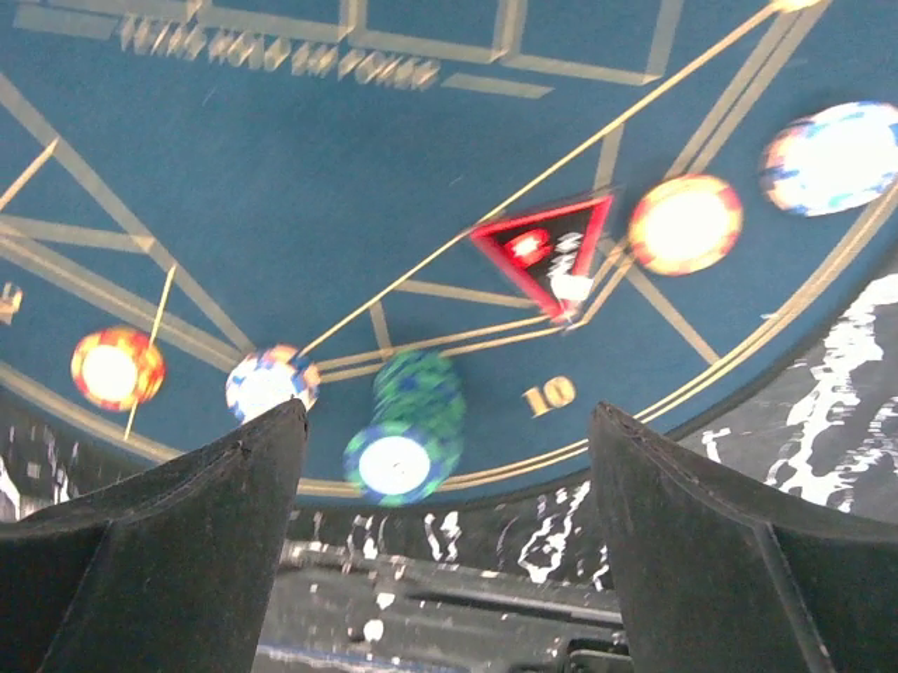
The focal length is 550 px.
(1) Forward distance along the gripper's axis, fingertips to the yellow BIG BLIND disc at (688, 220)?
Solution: 10.0 cm
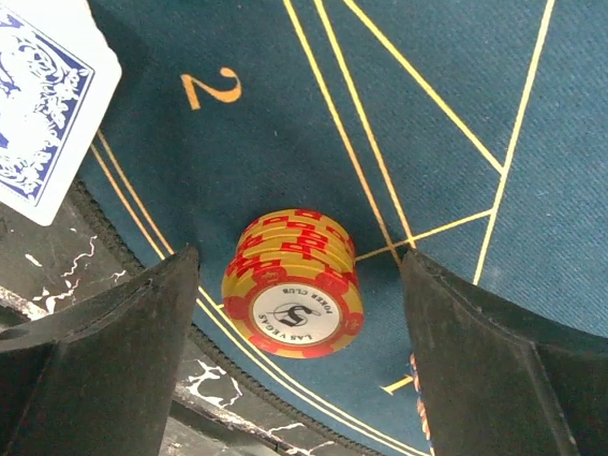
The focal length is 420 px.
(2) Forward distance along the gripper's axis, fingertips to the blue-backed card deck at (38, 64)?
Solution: 0.6 cm
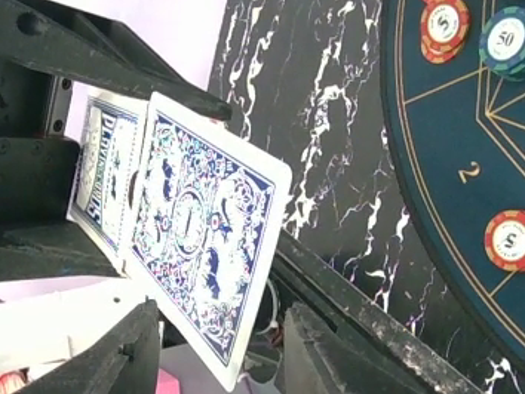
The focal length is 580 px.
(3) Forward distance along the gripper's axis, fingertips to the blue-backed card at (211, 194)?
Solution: 3.6 cm
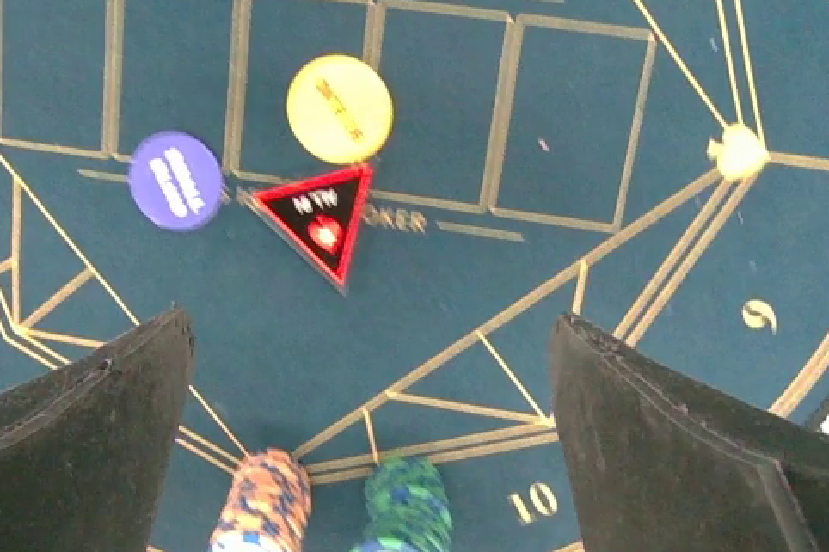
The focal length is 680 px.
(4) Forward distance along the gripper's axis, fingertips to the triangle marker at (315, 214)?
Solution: 13.8 cm
